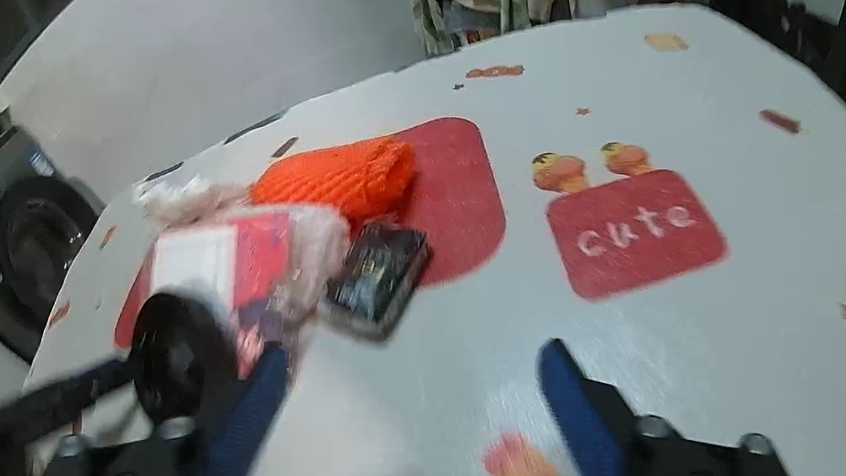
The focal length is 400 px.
How wide is the dark packet seen at x=378, y=276, for grasping purposes (millimetres)? No need to be exact. Digits only.
=> 45
What's the distance from my viewpoint to the dark packet seen at x=378, y=276 (millimetres)? No need to be exact. Digits only.
=> 218
Before I go further, how long is the dark packet seen at x=378, y=276 (millimetres)? No need to be exact. Digits only.
=> 69
